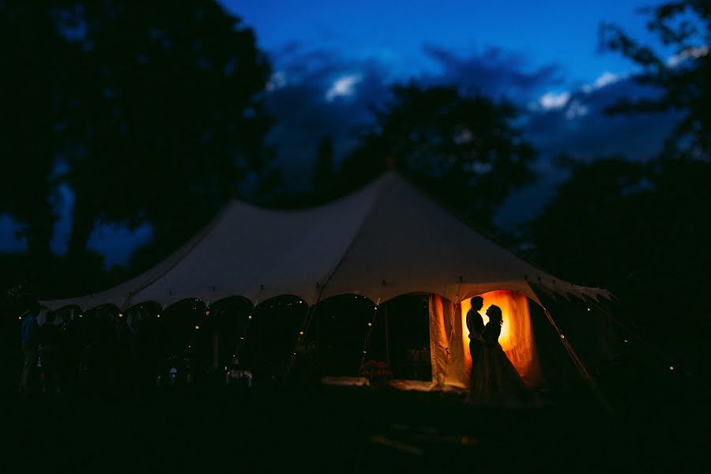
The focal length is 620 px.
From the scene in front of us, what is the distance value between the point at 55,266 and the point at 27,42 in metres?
6.03

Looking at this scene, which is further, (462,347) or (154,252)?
(154,252)

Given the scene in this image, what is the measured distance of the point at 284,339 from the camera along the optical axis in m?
12.3

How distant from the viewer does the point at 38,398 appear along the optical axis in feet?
31.0

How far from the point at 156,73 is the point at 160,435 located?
1323 centimetres

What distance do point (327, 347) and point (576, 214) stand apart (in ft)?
31.2

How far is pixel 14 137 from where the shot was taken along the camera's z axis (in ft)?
53.0

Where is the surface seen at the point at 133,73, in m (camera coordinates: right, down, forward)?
(-6.09, -4.49, 17.05)

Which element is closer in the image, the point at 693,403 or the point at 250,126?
the point at 693,403

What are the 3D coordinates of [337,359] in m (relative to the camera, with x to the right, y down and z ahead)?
(-0.32, 2.23, 11.35)

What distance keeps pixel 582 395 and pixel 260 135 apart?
1444 cm

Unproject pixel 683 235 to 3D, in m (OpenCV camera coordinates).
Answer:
(7.93, -0.03, 15.04)

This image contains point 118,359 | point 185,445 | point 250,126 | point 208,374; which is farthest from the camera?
point 250,126

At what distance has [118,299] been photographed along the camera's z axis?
35.2 feet

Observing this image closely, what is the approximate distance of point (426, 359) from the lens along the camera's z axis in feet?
34.4

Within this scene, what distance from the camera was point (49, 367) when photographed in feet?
32.4

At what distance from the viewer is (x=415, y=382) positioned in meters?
9.76

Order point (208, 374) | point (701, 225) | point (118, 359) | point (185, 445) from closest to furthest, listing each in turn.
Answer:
point (185, 445) < point (118, 359) < point (208, 374) < point (701, 225)

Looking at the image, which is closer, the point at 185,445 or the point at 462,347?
the point at 185,445

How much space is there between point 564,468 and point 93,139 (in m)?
16.1

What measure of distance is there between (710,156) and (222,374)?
42.6 ft

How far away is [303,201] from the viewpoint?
26953mm

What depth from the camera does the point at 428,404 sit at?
8125mm
